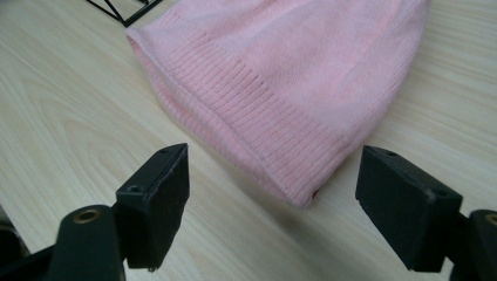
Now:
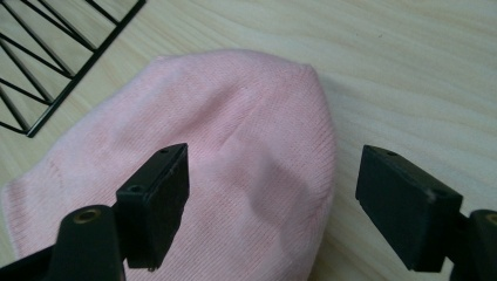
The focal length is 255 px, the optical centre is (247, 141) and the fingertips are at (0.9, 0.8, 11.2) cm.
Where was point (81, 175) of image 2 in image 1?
[207, 12]
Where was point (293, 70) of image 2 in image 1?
out of view
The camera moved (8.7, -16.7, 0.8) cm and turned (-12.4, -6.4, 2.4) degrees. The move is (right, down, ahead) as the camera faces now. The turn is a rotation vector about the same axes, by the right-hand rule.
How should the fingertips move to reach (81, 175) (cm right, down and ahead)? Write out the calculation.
Match in image 1: (207, 12)
Lens distortion: small
Corrected for the turn = (207, 12) rotated by (12.4, 6.4, -2.4) degrees = (225, -63)
Parallax in y = -63 - 175 = -238 px
Pixels from centre = -63 - 141 = -204 px
Depth = (focal length * move down - pixels from centre * move ahead) / parallax = (255 * (-16.7) - (-204) * 0.8) / (-238) = (-4258.5 - (-163.2)) / (-238) = -4095.3 / (-238) = 17.2 cm
Right of the camera = (x - centre x) * depth / focal length = (81 - 247) * 17.2 / 255 = -11.2 cm
Down from the camera = (y - centre y) * depth / focal length = (175 - 141) * 17.2 / 255 = 2.3 cm
Offset = (right, down, depth) - fingertips = (-11.2, 2.3, 17.2) - (0.9, 0.8, 11.2) = (-12.1, 1.5, 6.0) cm
If I closed now, would that point be between the fingertips? no
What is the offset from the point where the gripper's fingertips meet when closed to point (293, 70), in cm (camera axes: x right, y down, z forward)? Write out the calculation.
Match in image 1: out of view, so can't triangulate
Estimated depth ~ 12.8 cm
Right of the camera = (x - centre x) * depth / focal length = (293 - 247) * 12.8 / 255 = 2.3 cm
Down from the camera = (y - centre y) * depth / focal length = (70 - 141) * 12.8 / 255 = -3.6 cm
Offset = (right, down, depth) - fingertips = (2.3, -3.6, 12.8) - (0.9, 0.8, 11.2) = (1.4, -4.4, 1.6) cm
If I closed now, would that point be between the fingertips? no
